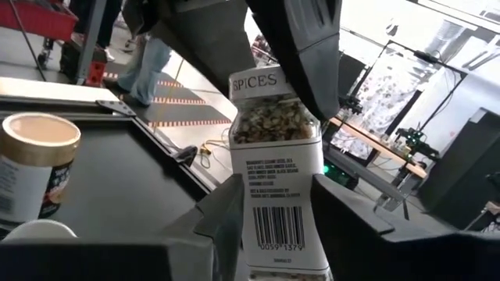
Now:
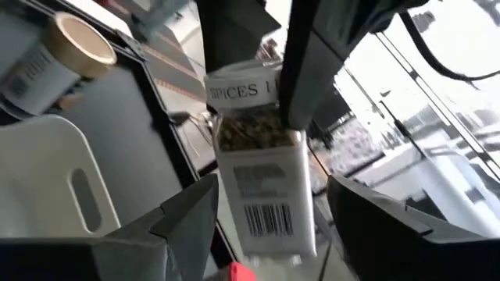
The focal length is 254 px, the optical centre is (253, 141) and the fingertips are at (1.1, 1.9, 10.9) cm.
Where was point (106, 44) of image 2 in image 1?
[69, 125]
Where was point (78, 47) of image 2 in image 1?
[34, 143]
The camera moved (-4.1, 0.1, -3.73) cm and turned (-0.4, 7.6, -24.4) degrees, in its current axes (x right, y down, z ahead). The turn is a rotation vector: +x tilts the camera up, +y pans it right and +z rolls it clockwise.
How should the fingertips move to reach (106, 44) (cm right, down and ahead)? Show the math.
Match in image 1: (69, 125)
Lens distortion: small
With the camera's turn undone = (69, 125) rotated by (0.4, -7.6, 24.4) degrees = (40, 31)
Parallax in x = 40 - 106 = -66 px
Pixels from centre = 40 - 253 = -213 px
Depth = (focal length * move right - pixels from centre * move ahead) / parallax = (254 * (-4.1) - (-213) * (-3.73)) / (-66) = (-1041.4 - 794.49) / (-66) = -1835.89 / (-66) = 27.8 cm
Right of the camera ≈ -16.3 cm
Down from the camera ≈ -10.8 cm
Offset = (right, down, depth) - fingertips = (-16.3, -10.8, 27.8) - (1.1, 1.9, 10.9) = (-17.4, -12.7, 16.9) cm
Would the fingertips close on that exact spot? no
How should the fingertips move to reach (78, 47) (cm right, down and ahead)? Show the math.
Match in image 1: (34, 143)
Lens distortion: small
With the camera's turn undone = (34, 143) rotated by (0.4, -7.6, 24.4) degrees = (-9, 31)
Parallax in x = -9 - 78 = -87 px
Pixels from centre = -9 - 253 = -262 px
Depth = (focal length * move right - pixels from centre * move ahead) / parallax = (254 * (-4.1) - (-262) * (-3.73)) / (-87) = (-1041.4 - 977.26) / (-87) = -2018.66 / (-87) = 23.2 cm
Right of the camera ≈ -16.2 cm
Down from the camera ≈ -8.8 cm
Offset = (right, down, depth) - fingertips = (-16.2, -8.8, 23.2) - (1.1, 1.9, 10.9) = (-17.3, -10.7, 12.3) cm
Would the fingertips close on that exact spot? no
